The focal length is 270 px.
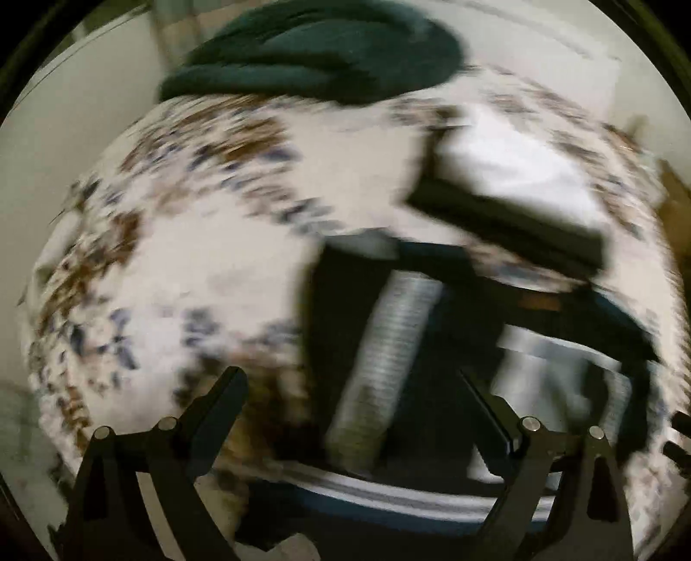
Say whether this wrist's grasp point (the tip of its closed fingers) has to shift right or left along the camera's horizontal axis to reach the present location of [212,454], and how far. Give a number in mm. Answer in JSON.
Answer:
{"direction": "left", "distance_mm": 45}

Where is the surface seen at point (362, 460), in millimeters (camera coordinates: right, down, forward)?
(16, 153, 206)

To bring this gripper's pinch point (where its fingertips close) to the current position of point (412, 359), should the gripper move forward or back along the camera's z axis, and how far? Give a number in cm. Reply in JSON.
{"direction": "forward", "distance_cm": 11.5}

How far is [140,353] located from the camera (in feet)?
0.87

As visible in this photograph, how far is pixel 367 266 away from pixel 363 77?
15.44 inches

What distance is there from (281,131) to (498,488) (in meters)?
0.64

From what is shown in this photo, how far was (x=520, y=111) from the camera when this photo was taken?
532mm

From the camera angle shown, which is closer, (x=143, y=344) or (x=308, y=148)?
(x=143, y=344)

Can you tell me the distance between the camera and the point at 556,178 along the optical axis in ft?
0.88

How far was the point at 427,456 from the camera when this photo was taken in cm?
20.2

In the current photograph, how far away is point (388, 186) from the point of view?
14.39 inches

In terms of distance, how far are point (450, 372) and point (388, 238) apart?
17.5 cm

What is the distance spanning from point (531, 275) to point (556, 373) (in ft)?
0.43

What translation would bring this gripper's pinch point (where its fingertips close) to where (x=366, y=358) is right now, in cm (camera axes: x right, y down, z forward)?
(2.1, 2.9, 11.7)

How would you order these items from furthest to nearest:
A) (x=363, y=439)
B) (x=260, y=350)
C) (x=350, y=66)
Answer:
(x=350, y=66) → (x=260, y=350) → (x=363, y=439)

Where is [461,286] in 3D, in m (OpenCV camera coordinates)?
(0.128, -0.006, 0.274)

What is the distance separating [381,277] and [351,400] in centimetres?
13.1

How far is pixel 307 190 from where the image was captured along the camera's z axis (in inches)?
14.46

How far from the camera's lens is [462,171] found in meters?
0.28

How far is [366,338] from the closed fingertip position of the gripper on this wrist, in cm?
12.7

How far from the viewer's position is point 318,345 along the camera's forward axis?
25.6 cm

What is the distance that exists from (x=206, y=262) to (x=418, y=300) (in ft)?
0.90

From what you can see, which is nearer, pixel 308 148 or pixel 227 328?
pixel 227 328

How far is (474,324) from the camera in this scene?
0.26 meters

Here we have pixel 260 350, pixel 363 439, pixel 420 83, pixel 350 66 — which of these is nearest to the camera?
pixel 363 439

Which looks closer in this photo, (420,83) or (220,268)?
(220,268)

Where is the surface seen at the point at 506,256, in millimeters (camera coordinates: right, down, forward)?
(209, -45, 294)
